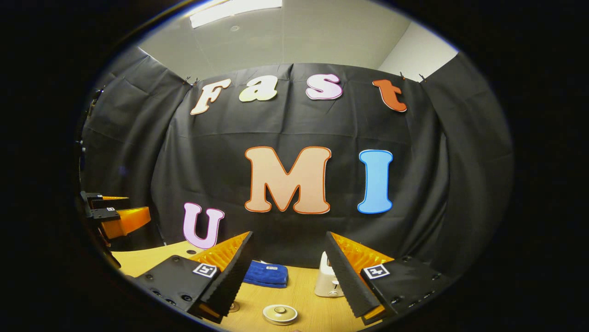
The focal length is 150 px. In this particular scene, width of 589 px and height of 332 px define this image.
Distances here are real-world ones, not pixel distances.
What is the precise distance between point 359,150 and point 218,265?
0.665 m

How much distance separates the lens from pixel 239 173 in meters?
0.655

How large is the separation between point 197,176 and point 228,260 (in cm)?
78.3

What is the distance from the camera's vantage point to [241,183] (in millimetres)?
648

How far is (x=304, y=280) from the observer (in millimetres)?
468

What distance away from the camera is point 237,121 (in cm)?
70.3

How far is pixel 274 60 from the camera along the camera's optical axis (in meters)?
0.887

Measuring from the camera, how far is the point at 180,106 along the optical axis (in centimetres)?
71.7

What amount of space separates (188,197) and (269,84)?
35.47 inches

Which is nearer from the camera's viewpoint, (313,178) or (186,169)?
(313,178)

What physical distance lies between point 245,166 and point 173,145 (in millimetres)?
580

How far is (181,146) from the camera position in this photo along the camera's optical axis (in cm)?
71.2

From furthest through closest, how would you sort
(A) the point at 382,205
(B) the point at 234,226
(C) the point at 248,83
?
(C) the point at 248,83 > (B) the point at 234,226 > (A) the point at 382,205

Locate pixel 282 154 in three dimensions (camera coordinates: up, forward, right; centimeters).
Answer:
(7.9, 65.8, -5.8)

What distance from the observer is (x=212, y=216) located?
0.634 m

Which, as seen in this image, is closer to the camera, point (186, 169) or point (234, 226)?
point (234, 226)

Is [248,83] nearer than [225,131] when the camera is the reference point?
No

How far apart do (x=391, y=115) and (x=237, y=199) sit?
36.63 inches

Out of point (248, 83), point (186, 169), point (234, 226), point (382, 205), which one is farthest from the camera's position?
point (248, 83)

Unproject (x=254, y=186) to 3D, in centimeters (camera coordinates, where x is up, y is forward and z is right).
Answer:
(-8.5, 64.1, -18.4)

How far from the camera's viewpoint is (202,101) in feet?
2.464

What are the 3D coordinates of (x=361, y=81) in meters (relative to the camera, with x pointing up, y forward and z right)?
(0.649, 0.717, 0.430)

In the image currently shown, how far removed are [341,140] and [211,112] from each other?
777mm
